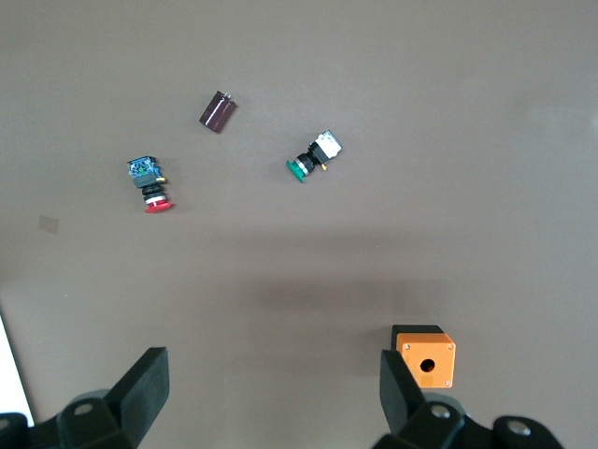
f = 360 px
[request] Give me the range from the camera to the point at <263, 370>. Measure in centimetres. Return JSON.
[reply] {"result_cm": 59}
[request] i need the depth for the point at <34, 173>
Measure in centimetres. Return JSON.
[reply] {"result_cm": 54}
[request] Depth to the point at <297, 292>, please. Measure in centimetres. Return JSON.
[reply] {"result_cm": 57}
[request] Please determine how far apart the point at <426, 309> and the point at <34, 173> are. Measure in centimetres. Return JSON.
[reply] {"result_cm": 64}
[request] depth of the point at <167, 75> relative to the point at <399, 378>, how much more
Measure in centimetres. Return JSON.
[reply] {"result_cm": 40}
